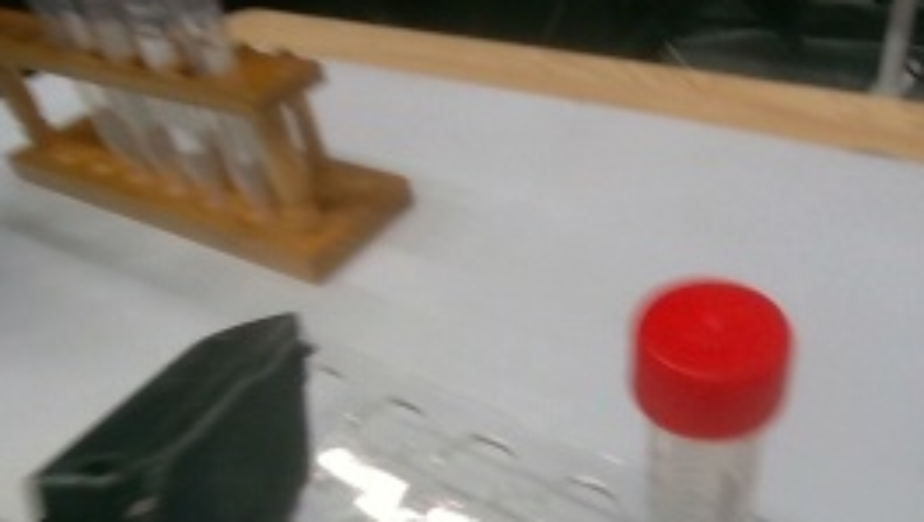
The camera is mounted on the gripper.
Tell me how wide the red screw cap at pixel <712, 341> is. (Unit: millimetres) Return JSON.
Answer:
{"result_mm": 19}
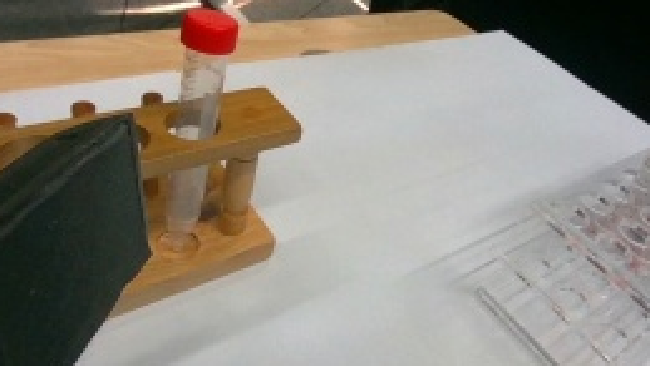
Tell me how wide the bright red cap at pixel <209, 26> is. (Unit: millimetres) Return JSON.
Answer:
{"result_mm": 20}
